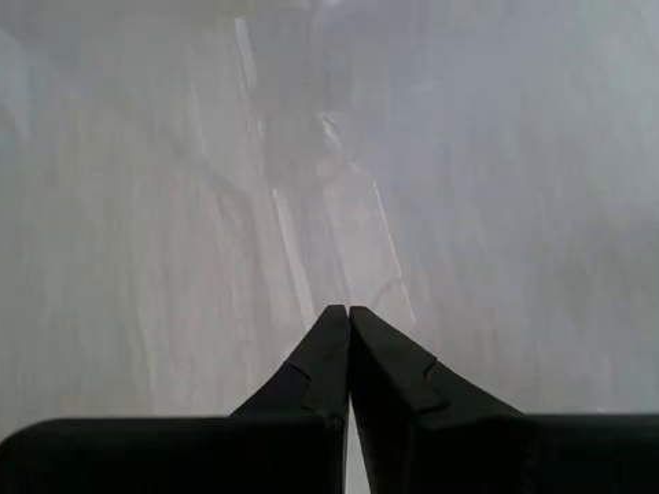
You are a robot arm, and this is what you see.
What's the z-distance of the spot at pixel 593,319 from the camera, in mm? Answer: 184 mm.
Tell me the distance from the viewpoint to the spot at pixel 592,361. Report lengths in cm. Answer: 18.0 cm.
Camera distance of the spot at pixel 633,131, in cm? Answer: 19.6 cm.
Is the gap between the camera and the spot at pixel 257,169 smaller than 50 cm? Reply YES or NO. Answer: YES.
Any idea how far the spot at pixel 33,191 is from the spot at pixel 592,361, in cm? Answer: 30.3 cm.
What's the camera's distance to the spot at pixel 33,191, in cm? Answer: 25.8 cm.
